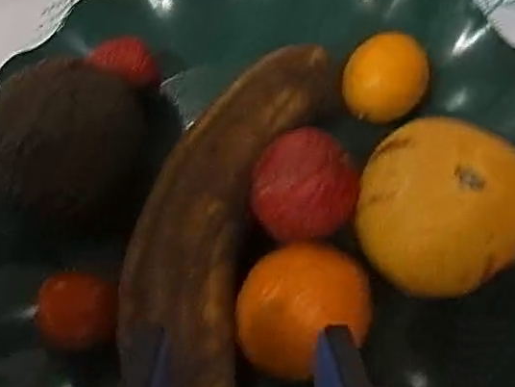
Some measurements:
**Question:** If you extend the line from the small red fruit at pixel (x=306, y=175) through the large yellow-orange fruit at pixel (x=451, y=197) beyond the large yellow-orange fruit at pixel (x=451, y=197), does it keep heading right or left horizontally?
**Answer:** right

**Question:** Which of the large yellow-orange fruit at pixel (x=451, y=197) or the orange at pixel (x=301, y=289) leaves more empty space between itself and the bottom of the image?
**Answer:** the large yellow-orange fruit

**Question:** As a shutter curtain closes across the frame starting from the right, which is hidden last, the orange at pixel (x=301, y=289) or the large yellow-orange fruit at pixel (x=451, y=197)?
**Answer:** the orange

